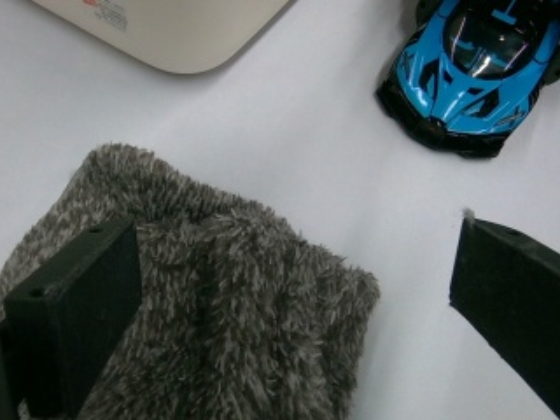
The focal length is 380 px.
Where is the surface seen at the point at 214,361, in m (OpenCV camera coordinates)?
(-0.018, 0.041, 0.102)

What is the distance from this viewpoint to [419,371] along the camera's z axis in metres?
0.148

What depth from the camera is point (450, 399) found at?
5.71 inches

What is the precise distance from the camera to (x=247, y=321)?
0.341 feet

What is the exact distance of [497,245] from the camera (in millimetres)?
82

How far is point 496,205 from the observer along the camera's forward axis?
0.183 metres

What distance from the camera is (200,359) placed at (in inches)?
4.59

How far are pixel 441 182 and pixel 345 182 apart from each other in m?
0.047

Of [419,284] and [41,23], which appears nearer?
[419,284]

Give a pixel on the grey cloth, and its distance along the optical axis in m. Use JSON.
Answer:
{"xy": [216, 307], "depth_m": 0.109}

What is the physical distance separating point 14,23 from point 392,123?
0.703 feet

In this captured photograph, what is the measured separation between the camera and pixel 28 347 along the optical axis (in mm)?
59

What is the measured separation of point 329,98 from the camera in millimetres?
201

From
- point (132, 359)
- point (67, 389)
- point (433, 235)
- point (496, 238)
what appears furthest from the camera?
point (433, 235)

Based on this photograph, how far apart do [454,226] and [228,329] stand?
4.76 inches

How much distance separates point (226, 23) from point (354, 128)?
79mm

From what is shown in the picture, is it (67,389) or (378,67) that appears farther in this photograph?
(378,67)

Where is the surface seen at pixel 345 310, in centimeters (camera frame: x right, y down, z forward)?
(2.2, 3.5, 13.2)
